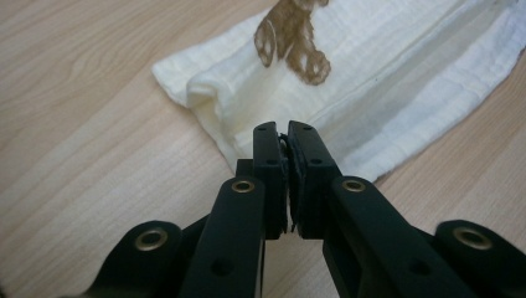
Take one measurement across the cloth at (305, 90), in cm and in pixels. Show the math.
Actual size: about 19.2 cm
Opposite edges: (165, 90), (491, 90)
Size in the image = 491 - 165 = 326 px
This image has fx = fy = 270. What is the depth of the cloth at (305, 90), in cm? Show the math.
Depth = focal length * actual size / size in the image = 270 * 19.2 / 326 = 15.9 cm
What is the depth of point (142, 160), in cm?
13.6
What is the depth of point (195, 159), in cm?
13.7
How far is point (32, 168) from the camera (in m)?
0.133
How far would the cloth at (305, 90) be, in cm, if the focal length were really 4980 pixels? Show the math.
Depth = focal length * actual size / size in the image = 4980 * 19.2 / 326 = 293.3 cm
